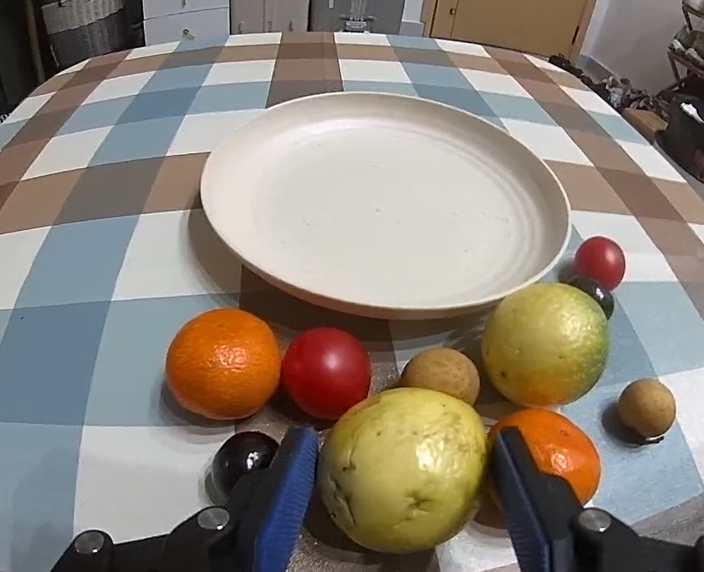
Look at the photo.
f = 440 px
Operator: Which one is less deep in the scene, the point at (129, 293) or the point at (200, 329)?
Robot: point at (200, 329)
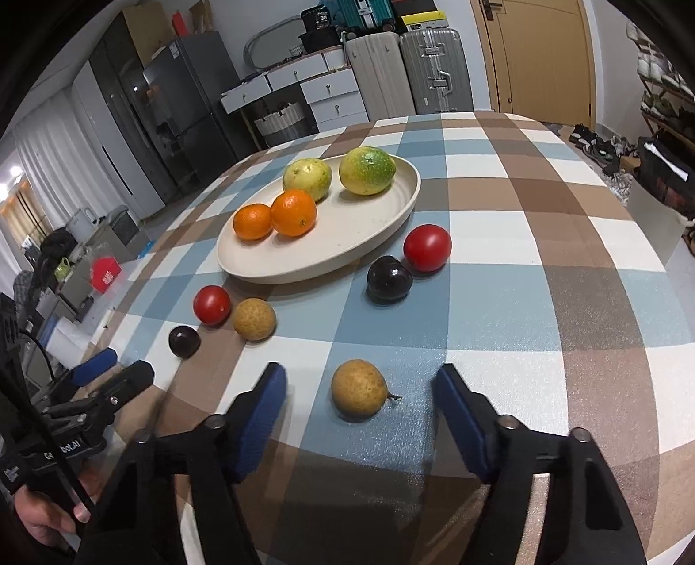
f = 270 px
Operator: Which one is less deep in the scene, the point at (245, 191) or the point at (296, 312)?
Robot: point at (296, 312)
